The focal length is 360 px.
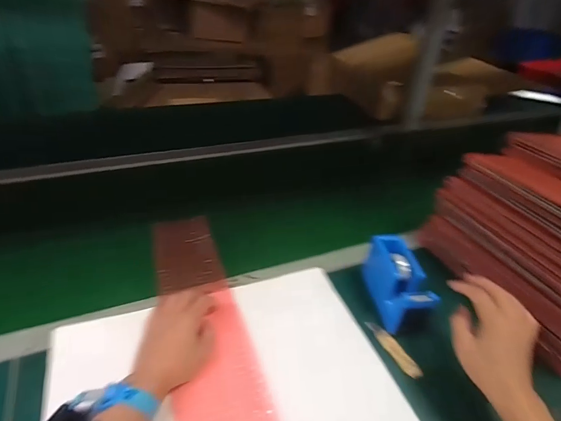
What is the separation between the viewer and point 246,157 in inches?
39.67

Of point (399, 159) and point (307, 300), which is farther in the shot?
point (399, 159)

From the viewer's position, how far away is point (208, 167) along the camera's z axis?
0.970 metres

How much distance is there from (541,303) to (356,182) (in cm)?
55.5

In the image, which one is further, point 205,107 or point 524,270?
point 205,107

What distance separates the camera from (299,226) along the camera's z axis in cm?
103.4

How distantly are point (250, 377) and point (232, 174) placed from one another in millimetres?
651

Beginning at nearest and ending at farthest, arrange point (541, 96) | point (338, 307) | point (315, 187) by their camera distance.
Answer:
1. point (338, 307)
2. point (315, 187)
3. point (541, 96)

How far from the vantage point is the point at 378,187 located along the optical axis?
0.966 meters

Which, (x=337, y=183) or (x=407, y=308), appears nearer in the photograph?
(x=407, y=308)

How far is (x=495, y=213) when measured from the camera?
1.803ft

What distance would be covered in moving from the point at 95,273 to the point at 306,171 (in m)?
0.585

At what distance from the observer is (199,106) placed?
6.629 feet

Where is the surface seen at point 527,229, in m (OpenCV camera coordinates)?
(0.347, 0.027, 0.512)

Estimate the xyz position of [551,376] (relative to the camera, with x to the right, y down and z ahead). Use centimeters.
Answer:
(36.8, 22.5, 49.6)

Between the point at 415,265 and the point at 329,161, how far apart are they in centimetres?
54.3

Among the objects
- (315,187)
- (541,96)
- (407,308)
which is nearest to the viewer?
(407,308)

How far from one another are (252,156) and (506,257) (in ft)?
2.197

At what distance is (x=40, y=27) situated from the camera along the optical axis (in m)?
2.071

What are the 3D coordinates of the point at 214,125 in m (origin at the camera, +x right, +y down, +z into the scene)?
(-0.373, -0.478, 2.051)

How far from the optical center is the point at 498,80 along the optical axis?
1444 mm

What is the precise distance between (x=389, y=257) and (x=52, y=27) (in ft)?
8.013

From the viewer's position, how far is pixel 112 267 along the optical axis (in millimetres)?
835
